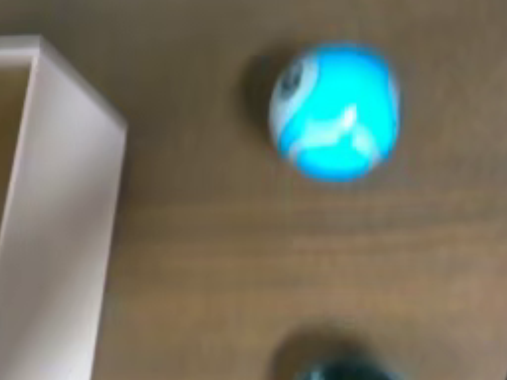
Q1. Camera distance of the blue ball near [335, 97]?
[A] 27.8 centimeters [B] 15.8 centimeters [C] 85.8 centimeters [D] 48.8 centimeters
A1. [A]

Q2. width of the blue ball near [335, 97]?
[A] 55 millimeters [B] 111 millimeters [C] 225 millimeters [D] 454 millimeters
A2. [A]

